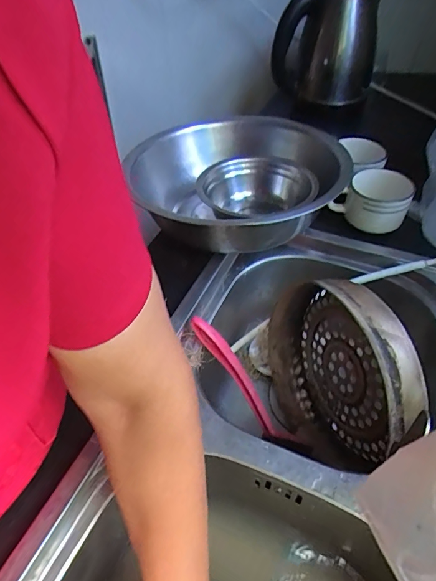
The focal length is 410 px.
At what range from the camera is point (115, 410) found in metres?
0.274

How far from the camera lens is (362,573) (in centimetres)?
40.3

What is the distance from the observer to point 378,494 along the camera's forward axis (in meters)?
0.077

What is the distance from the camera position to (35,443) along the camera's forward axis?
34.1cm

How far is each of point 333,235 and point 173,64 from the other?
687 millimetres

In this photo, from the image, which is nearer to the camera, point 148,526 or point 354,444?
point 148,526

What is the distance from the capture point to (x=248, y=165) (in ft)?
2.017

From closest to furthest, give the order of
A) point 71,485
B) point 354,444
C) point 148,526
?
1. point 148,526
2. point 71,485
3. point 354,444

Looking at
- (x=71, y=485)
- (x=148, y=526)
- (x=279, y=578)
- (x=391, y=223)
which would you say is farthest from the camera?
(x=391, y=223)

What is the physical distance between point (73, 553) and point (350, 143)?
2.059 ft

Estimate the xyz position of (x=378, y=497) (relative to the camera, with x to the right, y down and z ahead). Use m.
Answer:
(0.029, 0.038, 0.076)

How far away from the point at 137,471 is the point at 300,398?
1.157 ft

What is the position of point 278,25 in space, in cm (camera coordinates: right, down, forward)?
(11.2, -49.5, 77.4)

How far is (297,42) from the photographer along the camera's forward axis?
843mm

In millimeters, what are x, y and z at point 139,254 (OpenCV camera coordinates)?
(-46, -21, 241)

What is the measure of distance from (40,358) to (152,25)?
38.11 inches

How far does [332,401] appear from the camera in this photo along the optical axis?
51.9 centimetres

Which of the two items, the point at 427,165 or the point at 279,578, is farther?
the point at 427,165

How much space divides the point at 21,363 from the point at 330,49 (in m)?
0.778

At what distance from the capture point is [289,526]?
43.2 centimetres

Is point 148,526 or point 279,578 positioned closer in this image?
point 148,526

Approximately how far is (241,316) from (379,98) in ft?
1.977

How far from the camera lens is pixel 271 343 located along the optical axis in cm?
58.2
